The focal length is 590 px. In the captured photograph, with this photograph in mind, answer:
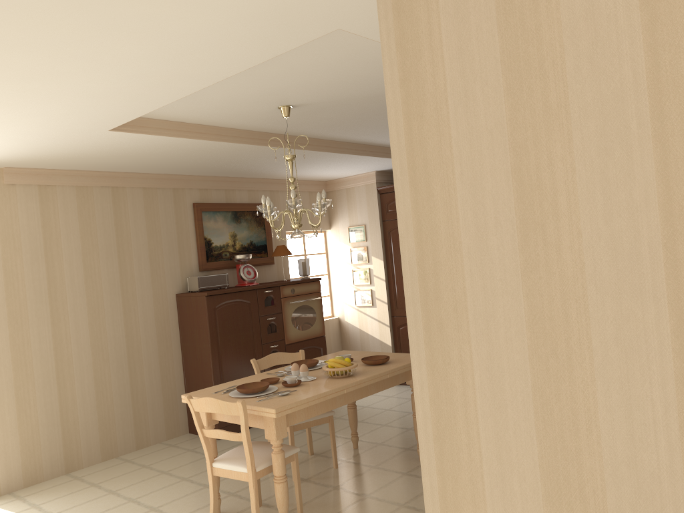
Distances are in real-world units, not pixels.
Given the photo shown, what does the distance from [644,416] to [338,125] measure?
12.4 ft

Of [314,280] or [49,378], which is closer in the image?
[49,378]

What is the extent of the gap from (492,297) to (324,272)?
599 centimetres

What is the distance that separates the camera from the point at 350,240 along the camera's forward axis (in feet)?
23.6

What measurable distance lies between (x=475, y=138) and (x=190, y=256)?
15.5 ft

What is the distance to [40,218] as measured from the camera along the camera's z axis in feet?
15.8

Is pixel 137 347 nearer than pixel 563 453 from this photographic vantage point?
No

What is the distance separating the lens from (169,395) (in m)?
5.58

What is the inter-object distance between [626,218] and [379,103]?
3.05m

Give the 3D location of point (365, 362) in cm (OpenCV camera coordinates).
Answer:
(17, 74, 414)

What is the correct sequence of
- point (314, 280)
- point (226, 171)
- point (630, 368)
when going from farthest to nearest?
point (314, 280) > point (226, 171) > point (630, 368)

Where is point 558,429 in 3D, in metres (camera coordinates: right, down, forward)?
(0.52, 0.41, 1.42)

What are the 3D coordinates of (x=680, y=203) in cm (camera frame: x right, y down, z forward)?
(70, -11, 122)

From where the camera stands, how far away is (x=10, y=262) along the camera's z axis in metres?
4.63

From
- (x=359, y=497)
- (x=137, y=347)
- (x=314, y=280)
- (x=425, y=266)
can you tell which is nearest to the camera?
(x=425, y=266)

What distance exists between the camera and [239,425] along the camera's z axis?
18.3 feet

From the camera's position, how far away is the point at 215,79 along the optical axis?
9.72ft

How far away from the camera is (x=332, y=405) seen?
3.69 meters

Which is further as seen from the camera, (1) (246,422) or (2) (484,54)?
(1) (246,422)

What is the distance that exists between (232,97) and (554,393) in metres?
2.85

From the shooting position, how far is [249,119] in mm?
4251

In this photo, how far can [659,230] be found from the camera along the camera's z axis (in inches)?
49.1

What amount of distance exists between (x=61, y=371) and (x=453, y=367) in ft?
13.8
